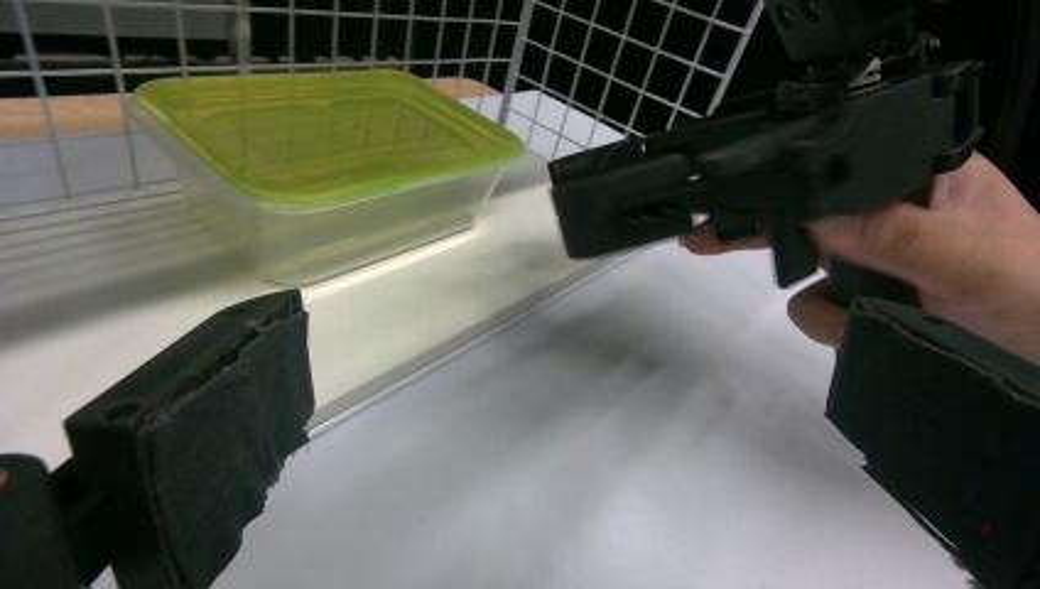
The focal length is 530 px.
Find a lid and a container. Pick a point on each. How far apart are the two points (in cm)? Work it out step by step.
Lid: at (320, 141), depth ≈ 28.5 cm
Container: at (369, 138), depth ≈ 29.8 cm
Difference in the image plane ≈ 2.3 cm
Depth difference = 29.8 − 28.5 = 1.3 cm
Distance = √(difference in the image plane² + depth difference²) = √(2.3² + 1.3²) = 2.6 cm
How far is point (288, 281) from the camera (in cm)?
21.9
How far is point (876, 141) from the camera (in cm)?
14.6
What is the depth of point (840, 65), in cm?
17.9
